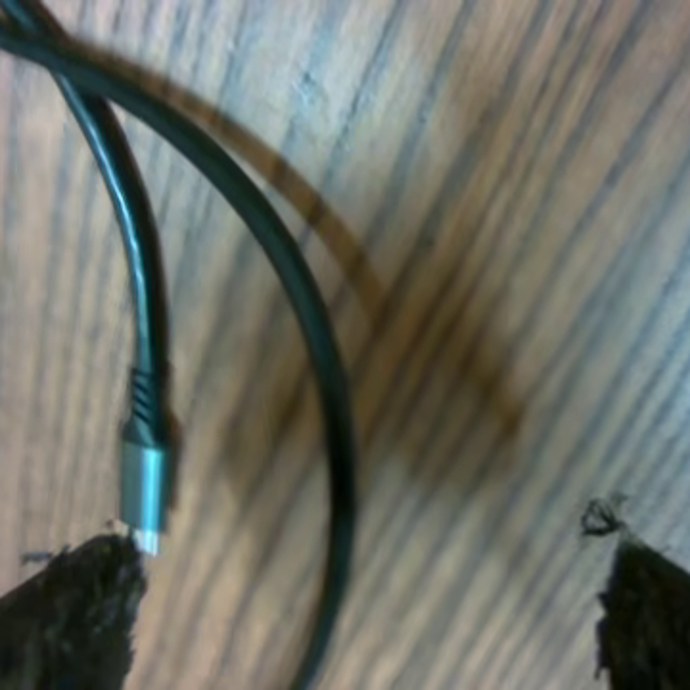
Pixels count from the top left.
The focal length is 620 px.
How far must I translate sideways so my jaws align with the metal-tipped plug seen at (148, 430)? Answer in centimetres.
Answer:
left 4.8
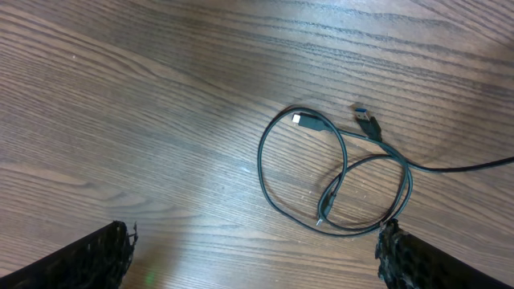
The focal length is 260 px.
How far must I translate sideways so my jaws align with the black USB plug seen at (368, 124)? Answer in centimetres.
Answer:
right 11.1
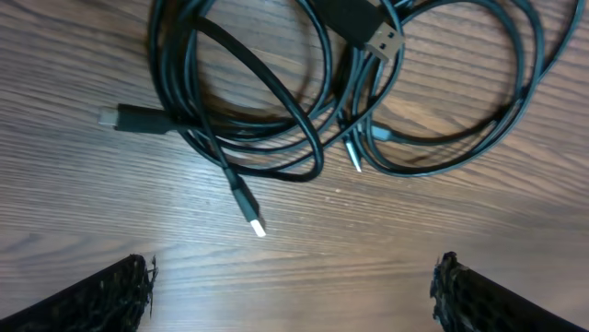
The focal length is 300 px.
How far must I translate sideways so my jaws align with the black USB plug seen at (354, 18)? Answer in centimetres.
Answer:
right 2.6
